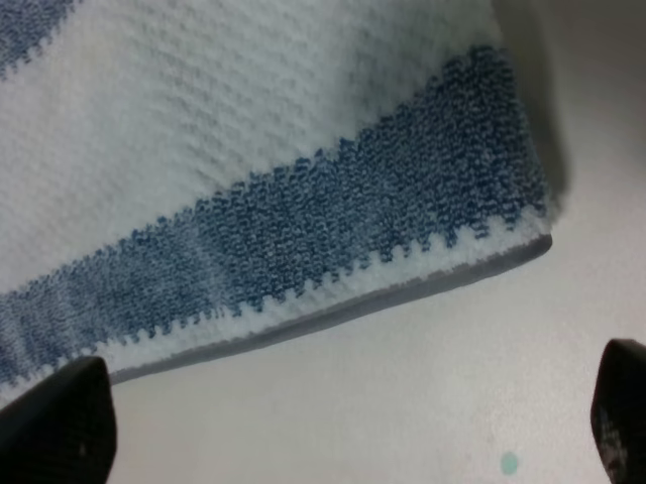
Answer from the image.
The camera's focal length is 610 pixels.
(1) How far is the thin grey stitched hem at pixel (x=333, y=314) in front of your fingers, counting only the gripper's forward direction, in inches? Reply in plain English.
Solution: The approach-axis offset between the TCP and the thin grey stitched hem at pixel (x=333, y=314) is 3.5 in.
